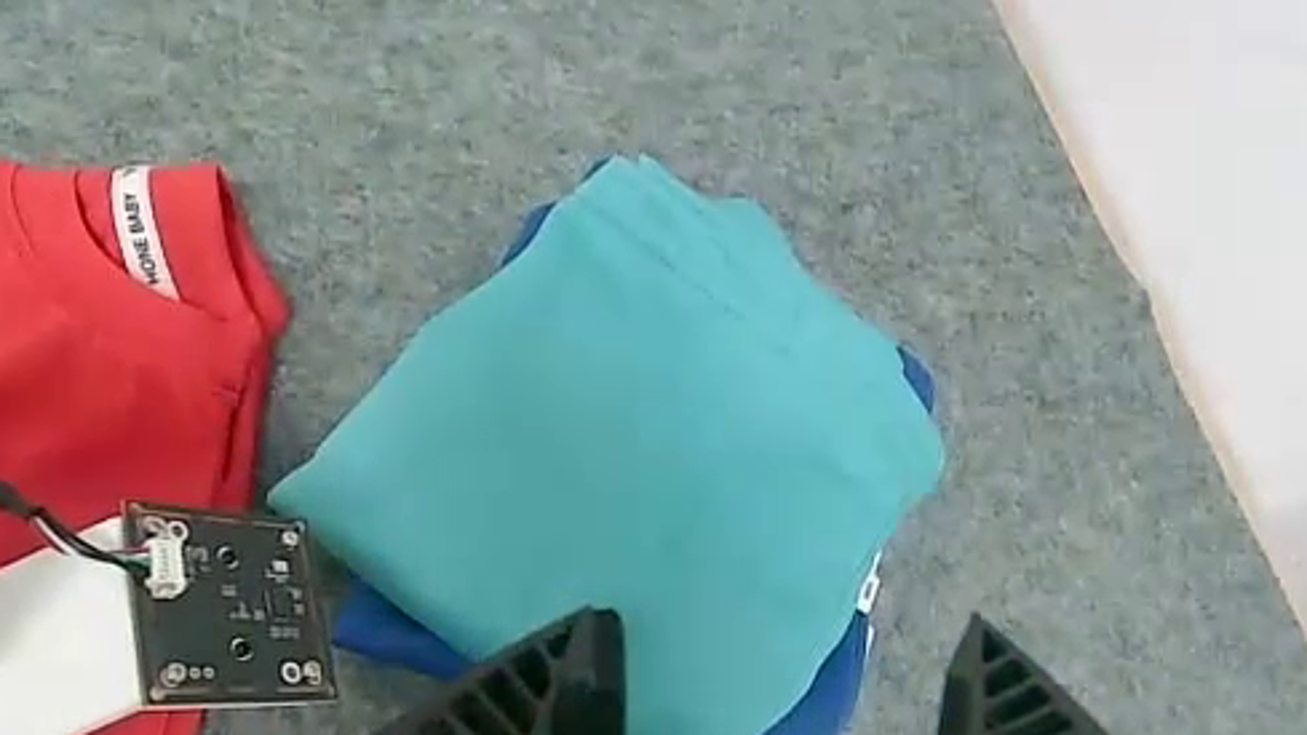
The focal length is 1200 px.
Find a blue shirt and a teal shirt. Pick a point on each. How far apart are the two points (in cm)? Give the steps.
Blue shirt: at (797, 728), depth: about 33.3 cm
Teal shirt: at (629, 450), depth: about 33.2 cm
Offset in the image plane: about 9.0 cm
Depth offset = 33.3 - 33.2 = 0.1 cm
Total distance = sqrt(offset in the image plane^2 + depth offset^2) = sqrt(9.0^2 + 0.1^2) = 9.0 cm
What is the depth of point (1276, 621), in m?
0.492
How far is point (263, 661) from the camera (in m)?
0.226
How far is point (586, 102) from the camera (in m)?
0.459
